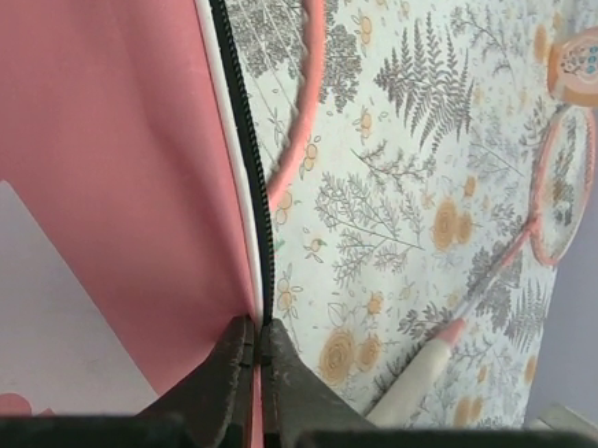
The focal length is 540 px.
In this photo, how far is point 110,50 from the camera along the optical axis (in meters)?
0.141

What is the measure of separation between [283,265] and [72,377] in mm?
168

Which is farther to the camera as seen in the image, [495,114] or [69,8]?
[495,114]

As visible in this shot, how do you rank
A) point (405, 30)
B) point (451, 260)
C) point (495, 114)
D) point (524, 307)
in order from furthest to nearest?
point (524, 307), point (495, 114), point (451, 260), point (405, 30)

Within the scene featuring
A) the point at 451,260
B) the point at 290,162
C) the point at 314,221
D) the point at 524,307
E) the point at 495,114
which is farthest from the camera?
the point at 524,307

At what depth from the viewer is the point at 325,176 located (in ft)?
1.117

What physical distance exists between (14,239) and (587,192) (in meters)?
0.832

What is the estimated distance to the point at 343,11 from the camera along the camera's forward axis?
0.337 m

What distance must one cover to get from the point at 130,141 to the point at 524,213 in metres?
0.571

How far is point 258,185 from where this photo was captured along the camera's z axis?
134 millimetres

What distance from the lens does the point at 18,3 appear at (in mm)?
136

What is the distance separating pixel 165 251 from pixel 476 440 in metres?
0.130

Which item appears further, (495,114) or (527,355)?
(527,355)

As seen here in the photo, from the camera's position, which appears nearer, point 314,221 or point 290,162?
point 290,162

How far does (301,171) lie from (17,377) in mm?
203

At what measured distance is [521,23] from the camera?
557 millimetres

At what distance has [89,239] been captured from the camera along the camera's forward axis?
0.503 ft

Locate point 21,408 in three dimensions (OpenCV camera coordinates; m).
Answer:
(-0.089, 0.059, 0.161)

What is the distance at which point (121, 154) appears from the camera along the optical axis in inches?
5.82

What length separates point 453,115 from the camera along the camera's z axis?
0.466 meters

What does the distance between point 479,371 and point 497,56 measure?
32.3cm

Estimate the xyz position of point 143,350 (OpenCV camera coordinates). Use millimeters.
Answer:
(-49, 39, 162)

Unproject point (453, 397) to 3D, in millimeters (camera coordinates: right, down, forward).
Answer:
(156, 176, 540)
